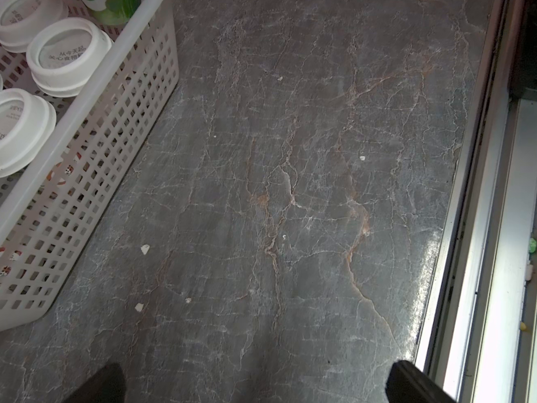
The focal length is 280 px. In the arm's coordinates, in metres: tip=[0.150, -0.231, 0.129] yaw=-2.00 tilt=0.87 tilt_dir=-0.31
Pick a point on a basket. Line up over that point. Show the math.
Basket: at (48, 203)
Spot straight below the gripper: (280, 357)
Gap right in the image ≈ -0.152 m
Gap up in the image ≈ 0.092 m
Image right, in the arm's axes = (cos(yaw), sin(yaw)) = (cos(-2.00), sin(-2.00)) = (-0.416, -0.909)
Image up, in the arm's axes = (-sin(yaw), cos(yaw)) = (0.909, -0.416)
Move = gap right × image right + gap up × image up = -0.152 × (-0.416, -0.909) + 0.092 × (0.909, -0.416) = (0.147, 0.100) m
New position = tip + move = (0.150, -0.231) + (0.147, 0.100) = (0.297, -0.131) m
Distance to move = √(0.147² + 0.100²) = 0.178 m
Already lined up (within 0.02 m)? 0.178 ≥ 0.02, so no
